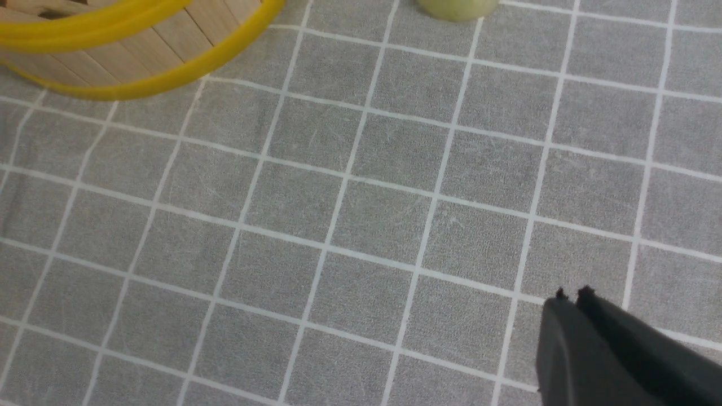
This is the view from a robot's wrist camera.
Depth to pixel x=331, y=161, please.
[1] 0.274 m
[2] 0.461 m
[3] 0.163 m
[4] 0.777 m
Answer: [1] 0.274 m
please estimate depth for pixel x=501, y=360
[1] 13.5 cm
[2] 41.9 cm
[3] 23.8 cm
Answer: [3] 23.8 cm
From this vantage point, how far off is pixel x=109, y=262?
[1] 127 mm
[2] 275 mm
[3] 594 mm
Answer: [2] 275 mm
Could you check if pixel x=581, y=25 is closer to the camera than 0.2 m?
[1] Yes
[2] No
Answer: [2] No
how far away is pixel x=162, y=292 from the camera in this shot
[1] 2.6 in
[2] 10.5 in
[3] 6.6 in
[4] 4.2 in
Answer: [2] 10.5 in
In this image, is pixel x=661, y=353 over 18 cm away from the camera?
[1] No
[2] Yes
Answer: [1] No
